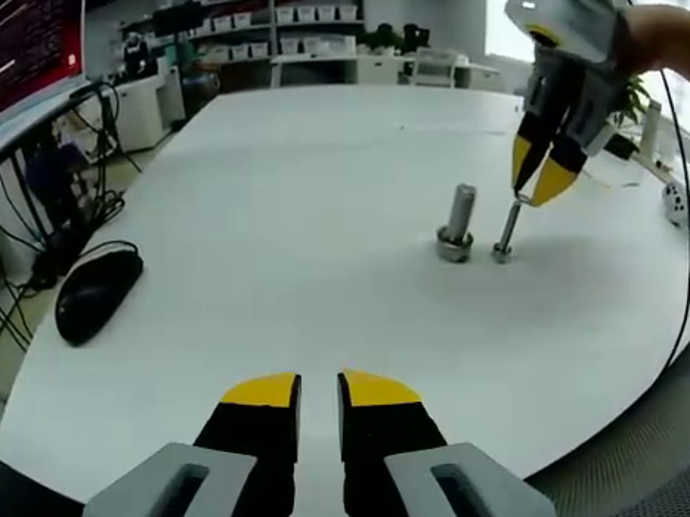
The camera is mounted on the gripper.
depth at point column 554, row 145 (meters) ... 0.191
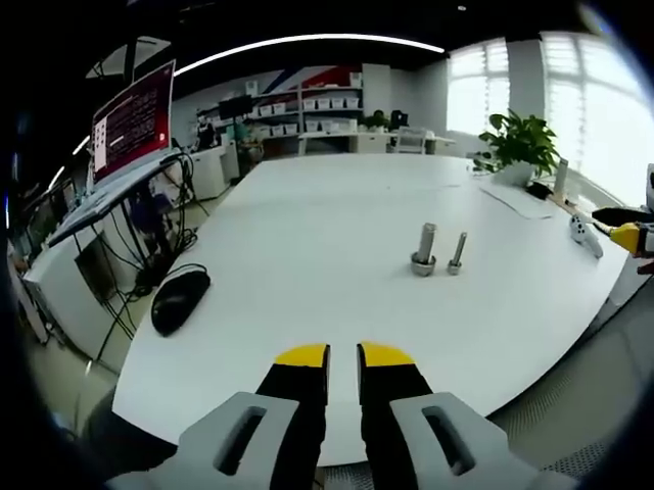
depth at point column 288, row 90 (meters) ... 4.086
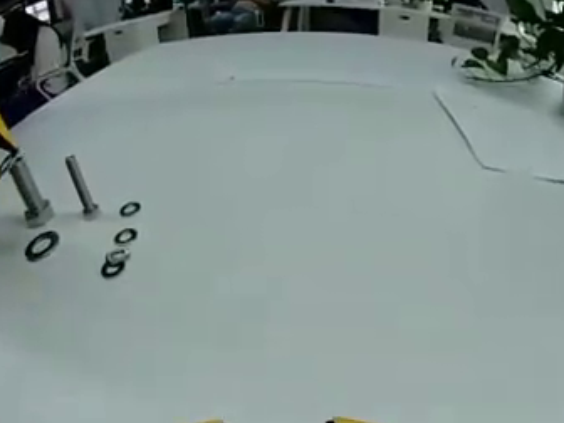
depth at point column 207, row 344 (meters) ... 0.177
